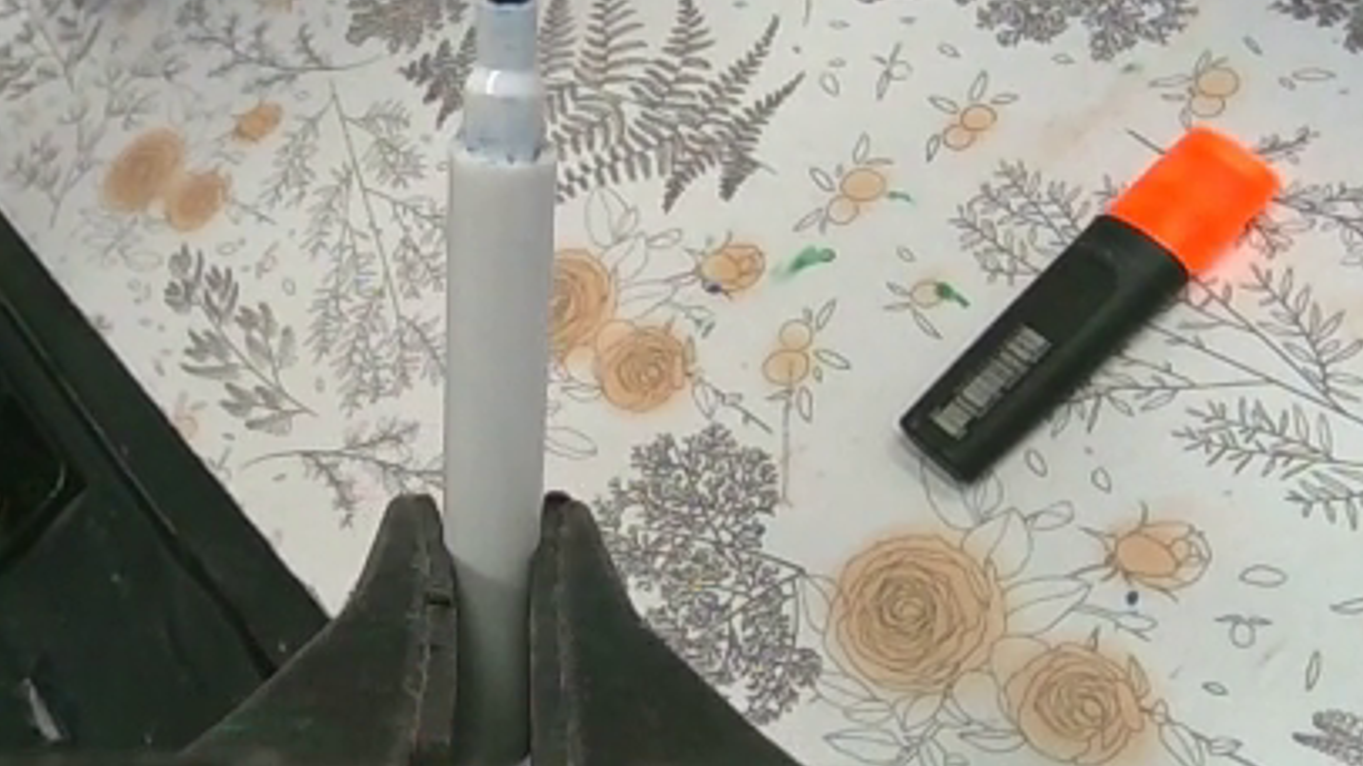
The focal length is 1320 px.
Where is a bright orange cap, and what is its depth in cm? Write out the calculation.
Position in the image: (1196, 199)
Opposite edges: (1155, 161), (1241, 231)
Apparent size = sqrt((1241 - 1155)**2 + (231 - 161)**2) = 111 px
Physical size ~ 2.6 cm
Depth = focal length * physical size / apparent size = 1320 * 2.6 / 111 = 30.9 cm
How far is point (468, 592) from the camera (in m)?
0.125
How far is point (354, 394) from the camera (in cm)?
42.5
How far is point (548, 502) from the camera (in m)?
0.140
